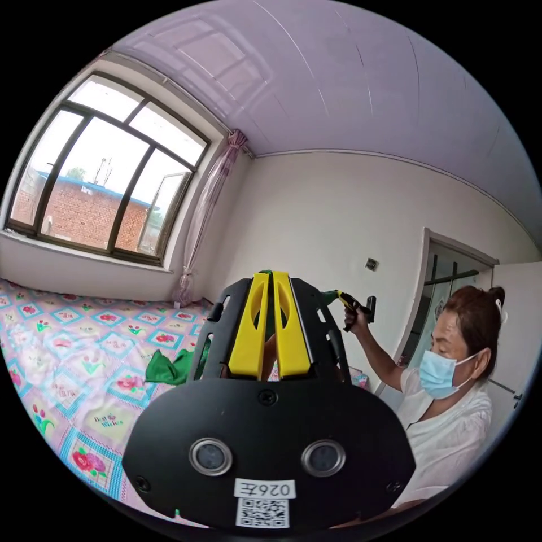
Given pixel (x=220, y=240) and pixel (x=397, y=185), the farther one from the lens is pixel (x=220, y=240).
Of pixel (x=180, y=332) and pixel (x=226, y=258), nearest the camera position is pixel (x=180, y=332).
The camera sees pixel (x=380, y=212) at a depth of 1.4 metres.
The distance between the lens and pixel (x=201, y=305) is 2.0 metres.
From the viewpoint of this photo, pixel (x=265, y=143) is 1.8 metres away.
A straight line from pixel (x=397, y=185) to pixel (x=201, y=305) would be 2.9 metres long.
